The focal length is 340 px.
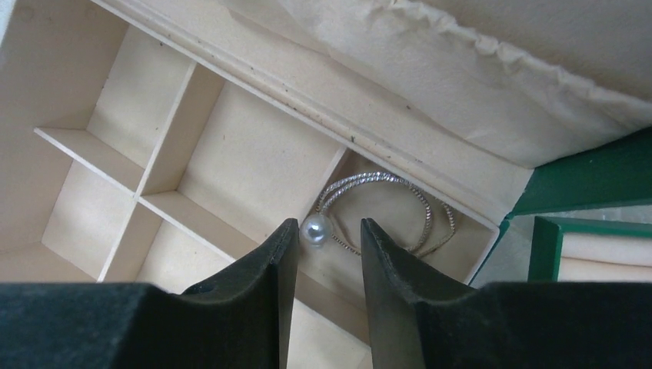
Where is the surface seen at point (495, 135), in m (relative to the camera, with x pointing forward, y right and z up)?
(0.111, 0.054, 0.018)

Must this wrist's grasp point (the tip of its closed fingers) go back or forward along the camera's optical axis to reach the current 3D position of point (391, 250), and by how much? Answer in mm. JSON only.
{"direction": "back", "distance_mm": 48}

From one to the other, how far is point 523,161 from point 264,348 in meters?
0.104

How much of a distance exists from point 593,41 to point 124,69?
22.7cm

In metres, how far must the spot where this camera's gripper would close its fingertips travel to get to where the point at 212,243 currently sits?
0.063

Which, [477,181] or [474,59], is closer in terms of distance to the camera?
[474,59]

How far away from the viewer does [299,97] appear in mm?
131

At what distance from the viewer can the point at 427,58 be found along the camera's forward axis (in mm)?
91

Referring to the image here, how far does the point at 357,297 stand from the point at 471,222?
0.270ft

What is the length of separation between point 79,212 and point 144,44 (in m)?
0.115

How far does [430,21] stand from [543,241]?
0.138 metres

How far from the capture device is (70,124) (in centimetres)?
19.5

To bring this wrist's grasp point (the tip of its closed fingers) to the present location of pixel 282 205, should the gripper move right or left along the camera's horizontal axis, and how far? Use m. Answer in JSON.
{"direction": "left", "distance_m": 0.027}

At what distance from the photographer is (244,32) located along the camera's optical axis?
0.131 m

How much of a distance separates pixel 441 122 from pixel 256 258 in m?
0.076

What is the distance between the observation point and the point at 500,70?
0.081 metres

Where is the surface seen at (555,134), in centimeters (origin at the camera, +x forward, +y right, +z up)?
(9.4, 6.3, 1.6)

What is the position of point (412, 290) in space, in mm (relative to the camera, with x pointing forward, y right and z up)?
(69, 17, -21)

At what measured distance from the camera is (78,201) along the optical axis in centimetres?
21.3

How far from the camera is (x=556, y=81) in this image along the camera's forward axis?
0.074 meters

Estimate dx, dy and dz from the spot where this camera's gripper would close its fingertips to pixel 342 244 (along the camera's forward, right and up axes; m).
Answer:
(0.037, 0.007, -0.015)

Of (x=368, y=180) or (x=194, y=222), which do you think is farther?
(x=194, y=222)

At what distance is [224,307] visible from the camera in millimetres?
48

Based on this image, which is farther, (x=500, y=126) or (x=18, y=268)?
(x=18, y=268)

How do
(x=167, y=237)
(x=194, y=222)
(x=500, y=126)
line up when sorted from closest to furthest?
(x=500, y=126), (x=194, y=222), (x=167, y=237)

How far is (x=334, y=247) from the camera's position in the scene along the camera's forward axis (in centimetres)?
19.0

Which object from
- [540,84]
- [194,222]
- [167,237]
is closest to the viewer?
[540,84]
